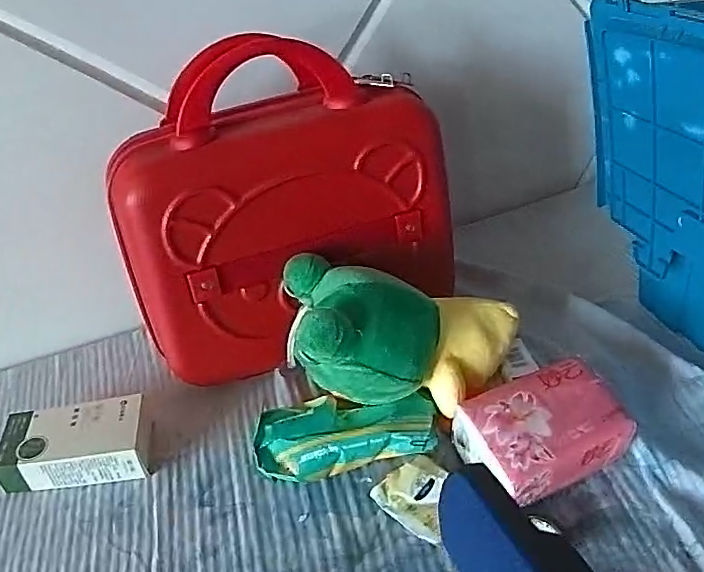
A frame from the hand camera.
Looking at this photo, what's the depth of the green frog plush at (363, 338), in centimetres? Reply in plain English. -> The estimated depth of the green frog plush at (363, 338) from the camera is 42.7 cm.
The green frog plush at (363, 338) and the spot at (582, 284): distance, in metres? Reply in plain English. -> The vector from the green frog plush at (363, 338) to the spot at (582, 284) has a length of 0.330 m.
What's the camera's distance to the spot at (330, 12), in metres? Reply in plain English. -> The range from the camera to the spot at (330, 12) is 0.620 m.
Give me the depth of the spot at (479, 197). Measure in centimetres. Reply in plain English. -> Seen from the camera, the spot at (479, 197) lies at a depth of 80.6 cm.
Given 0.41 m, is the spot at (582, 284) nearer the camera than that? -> no
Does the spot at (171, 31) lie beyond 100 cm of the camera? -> no
